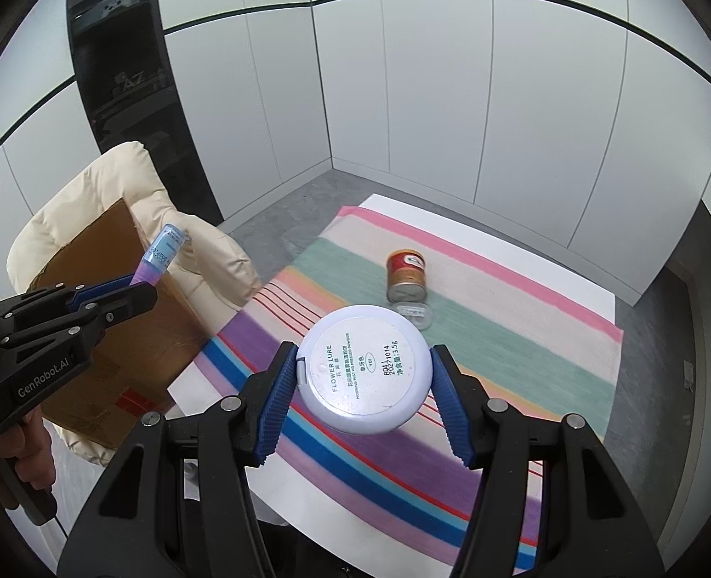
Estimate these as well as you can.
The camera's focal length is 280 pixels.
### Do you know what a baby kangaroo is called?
A baby kangaroo is called a joey.

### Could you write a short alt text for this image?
Robot grippers hold small items near a table with a striped cloth in a room lined with pale cabinets.

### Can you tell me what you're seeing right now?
I see a table covered by a colourful striped cloth with a jar on it, a cream padded chair with a cardboard box to the left, and black gripper jaws in front of me holding a round item.

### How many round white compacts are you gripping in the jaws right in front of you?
Just one.

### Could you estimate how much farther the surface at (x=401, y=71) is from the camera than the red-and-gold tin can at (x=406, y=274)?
21.7 inches

